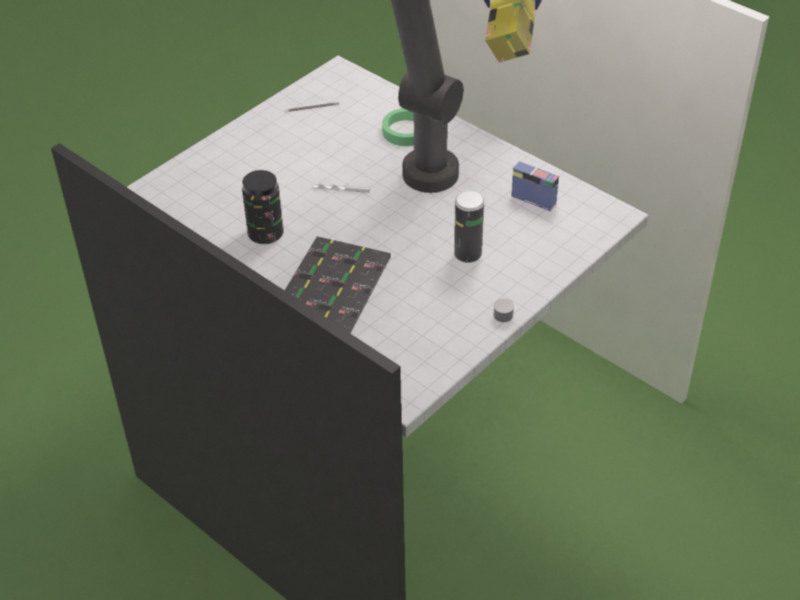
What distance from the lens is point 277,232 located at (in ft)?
7.840

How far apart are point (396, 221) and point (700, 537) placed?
106.5cm

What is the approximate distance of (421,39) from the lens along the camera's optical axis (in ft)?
7.322

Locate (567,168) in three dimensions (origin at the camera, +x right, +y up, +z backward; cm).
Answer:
(39.1, 30.7, -299.1)

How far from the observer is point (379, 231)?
2.425 meters

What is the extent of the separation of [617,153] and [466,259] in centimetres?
67.0

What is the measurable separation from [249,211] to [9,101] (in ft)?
6.819

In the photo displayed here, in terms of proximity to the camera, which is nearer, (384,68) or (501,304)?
(501,304)

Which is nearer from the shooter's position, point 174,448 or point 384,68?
point 174,448

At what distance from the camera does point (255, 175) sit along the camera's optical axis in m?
2.340

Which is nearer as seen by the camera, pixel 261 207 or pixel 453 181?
pixel 261 207

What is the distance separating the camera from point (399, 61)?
424.6 centimetres

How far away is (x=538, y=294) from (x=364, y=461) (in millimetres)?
439

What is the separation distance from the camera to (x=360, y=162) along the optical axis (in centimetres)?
257.5

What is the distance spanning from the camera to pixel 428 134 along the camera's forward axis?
7.963 feet

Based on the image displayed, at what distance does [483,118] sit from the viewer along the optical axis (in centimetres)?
309.9

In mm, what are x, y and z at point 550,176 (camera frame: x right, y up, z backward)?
(284, 233, -2422)
